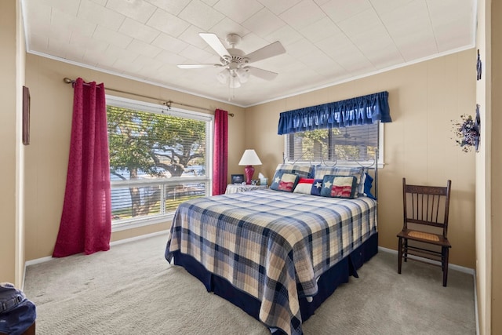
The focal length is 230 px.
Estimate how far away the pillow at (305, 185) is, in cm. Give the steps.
Edges: (293, 192), (314, 179)
True size ≈ 36.8 cm
Size in the image = √((314 - 293)² + (192 - 179)²) = 25 px
Distance = focal length · true size / size in the image = 230 · 36.8 / 25 = 338.6 cm
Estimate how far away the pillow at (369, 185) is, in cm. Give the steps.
Edges: (366, 172), (370, 198)
True size ≈ 36.4 cm
Size in the image = √((370 - 366)² + (198 - 172)²) = 26 px
Distance = focal length · true size / size in the image = 230 · 36.4 / 26 = 322.0 cm
